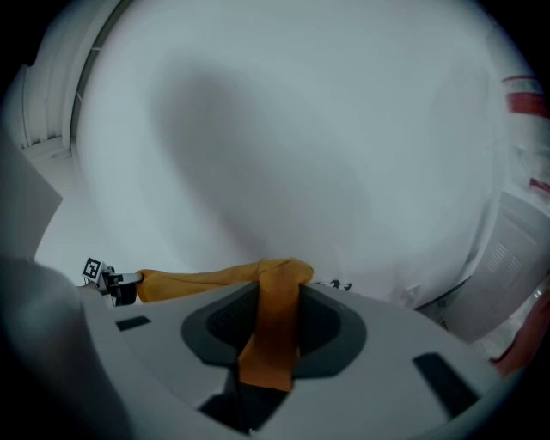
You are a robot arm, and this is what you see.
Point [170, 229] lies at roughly 43 cm from the camera.
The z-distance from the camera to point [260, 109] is 21 cm.
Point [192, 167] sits 30 cm from the camera.
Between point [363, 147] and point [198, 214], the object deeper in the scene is point [198, 214].
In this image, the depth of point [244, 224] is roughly 35 cm.
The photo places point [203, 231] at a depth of 39 cm.
